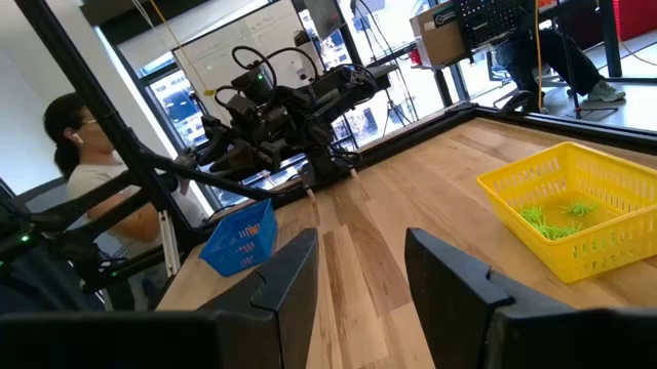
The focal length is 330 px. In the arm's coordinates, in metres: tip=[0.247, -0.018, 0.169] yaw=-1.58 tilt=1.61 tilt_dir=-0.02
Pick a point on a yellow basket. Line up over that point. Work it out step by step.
Yellow basket: at (569, 173)
Where the gripper would land: below the image
Offset right in the image: about 0.210 m
Offset up in the image: about 0.263 m
Image right, in the arm's axes = (cos(yaw), sin(yaw)) = (cos(-1.58), sin(-1.58)) = (-0.009, -1.000)
Image up, in the arm's axes = (-sin(yaw), cos(yaw)) = (1.000, -0.009)
Move = offset right * image right + offset up * image up = 0.210 * (-0.009, -1.000) + 0.263 * (1.000, -0.009) = (0.261, -0.212) m
Target = tip + move = (0.247, -0.018) + (0.261, -0.212) = (0.508, -0.230) m
Length of the move = sqrt(0.261^2 + (-0.212)^2) = 0.336 m
Lined up already (within 0.02 m)? 0.336 >= 0.02, so no
